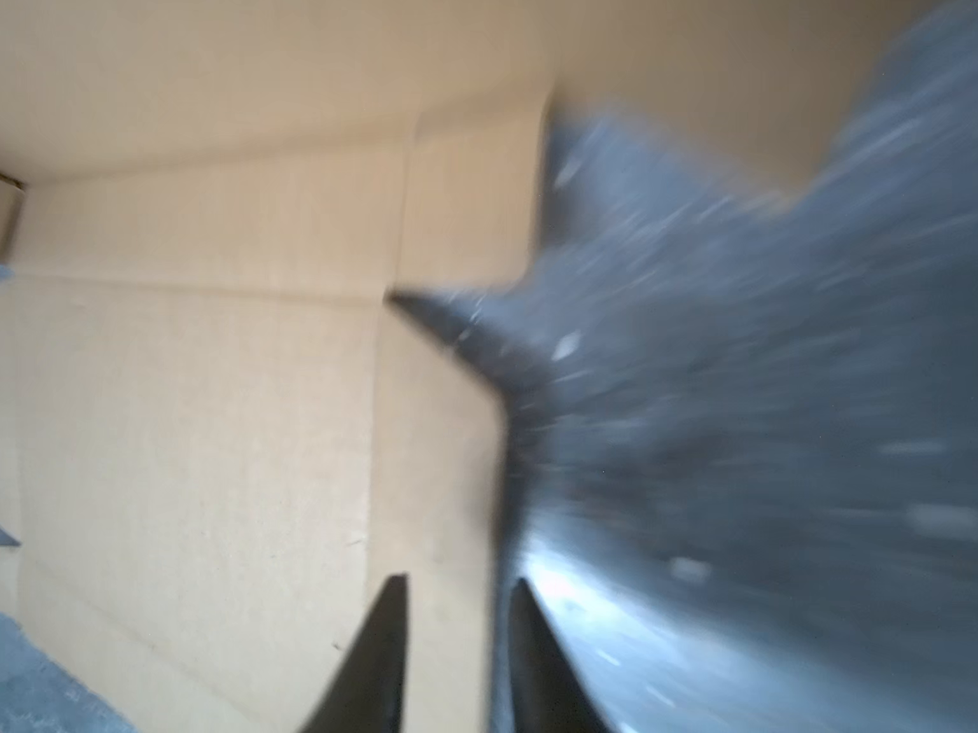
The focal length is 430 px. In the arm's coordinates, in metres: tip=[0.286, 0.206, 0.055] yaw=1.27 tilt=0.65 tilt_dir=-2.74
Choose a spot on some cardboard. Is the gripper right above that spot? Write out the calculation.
Cardboard: pixel (226, 448)
Spot straight below the gripper: (510, 531)
Error right in the image ~ -0.107 m
Error up in the image ~ 0.017 m
Image right, in the arm's axes = (cos(yaw), sin(yaw)) = (cos(1.27), sin(1.27)) = (0.296, 0.955)
Image up, in the arm's axes = (-sin(yaw), cos(yaw)) = (-0.955, 0.296)
Move = error right * image right + error up * image up = -0.107 * (0.296, 0.955) + 0.017 * (-0.955, 0.296) = (-0.048, -0.097) m
Target = tip + move = (0.286, 0.206) + (-0.048, -0.097) = (0.238, 0.109) m
Length of the move = sqrt((-0.048)**2 + (-0.097)**2) = 0.108 m
Lined up (within 0.02 m)? 0.108 >= 0.02, so no
